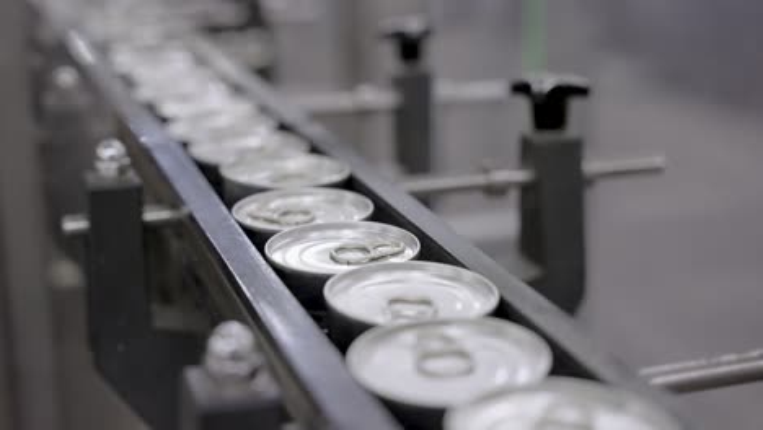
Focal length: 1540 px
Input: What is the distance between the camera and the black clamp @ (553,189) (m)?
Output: Approx. 0.641 metres
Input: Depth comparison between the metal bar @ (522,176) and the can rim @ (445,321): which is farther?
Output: The metal bar
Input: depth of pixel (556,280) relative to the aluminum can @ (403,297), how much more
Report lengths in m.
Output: Approx. 0.197 metres
